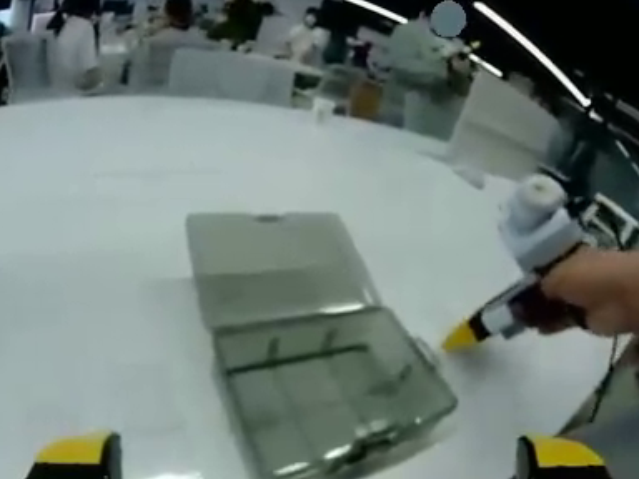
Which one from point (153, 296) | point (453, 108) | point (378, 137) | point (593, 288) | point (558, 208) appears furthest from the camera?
point (453, 108)

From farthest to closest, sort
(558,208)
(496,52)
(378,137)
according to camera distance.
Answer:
(496,52) > (378,137) > (558,208)

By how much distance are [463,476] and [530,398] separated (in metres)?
0.160

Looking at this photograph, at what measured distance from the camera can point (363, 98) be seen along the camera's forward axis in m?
2.993

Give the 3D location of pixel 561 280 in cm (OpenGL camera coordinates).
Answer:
(20.9, -2.7, -25.2)

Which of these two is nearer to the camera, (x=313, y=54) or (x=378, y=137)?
(x=378, y=137)

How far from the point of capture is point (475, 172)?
3.571 feet

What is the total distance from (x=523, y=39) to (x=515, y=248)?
5174 mm

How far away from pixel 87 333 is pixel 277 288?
176 millimetres

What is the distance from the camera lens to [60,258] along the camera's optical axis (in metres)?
0.311

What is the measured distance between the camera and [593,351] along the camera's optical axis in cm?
45.5

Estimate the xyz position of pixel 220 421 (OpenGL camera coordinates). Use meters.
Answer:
(-0.073, -0.131, -0.226)

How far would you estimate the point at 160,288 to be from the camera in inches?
12.64

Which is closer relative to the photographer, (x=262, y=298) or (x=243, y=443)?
(x=243, y=443)

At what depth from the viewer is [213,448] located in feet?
0.676

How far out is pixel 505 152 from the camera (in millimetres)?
1283

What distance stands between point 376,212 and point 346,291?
1.018ft

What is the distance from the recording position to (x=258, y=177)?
0.604 m

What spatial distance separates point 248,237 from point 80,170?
0.375m

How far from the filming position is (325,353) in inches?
12.17

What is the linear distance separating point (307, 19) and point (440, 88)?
9.873 feet

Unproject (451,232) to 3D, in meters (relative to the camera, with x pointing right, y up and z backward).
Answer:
(0.254, 0.020, -0.651)

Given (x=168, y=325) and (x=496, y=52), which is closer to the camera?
(x=168, y=325)
